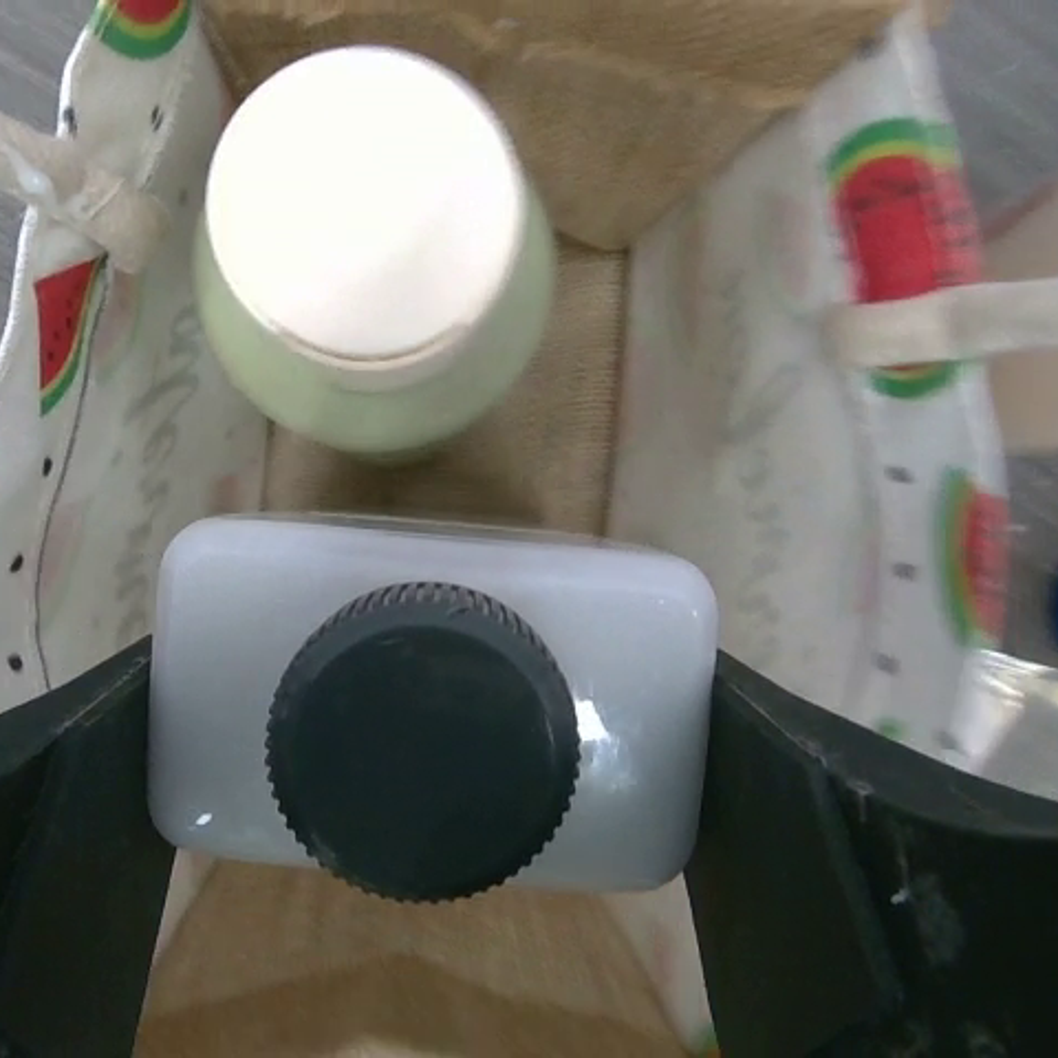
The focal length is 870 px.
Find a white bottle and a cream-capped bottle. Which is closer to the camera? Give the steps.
White bottle: pixel (430, 710), depth ≈ 9.5 cm
Cream-capped bottle: pixel (375, 247), depth ≈ 12.9 cm
Depths: 9.5 < 12.9
Answer: white bottle
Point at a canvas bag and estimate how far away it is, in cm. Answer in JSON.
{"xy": [757, 435], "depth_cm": 20.7}
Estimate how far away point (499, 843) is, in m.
0.095
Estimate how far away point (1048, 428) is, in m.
0.187
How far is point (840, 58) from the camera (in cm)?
14.6
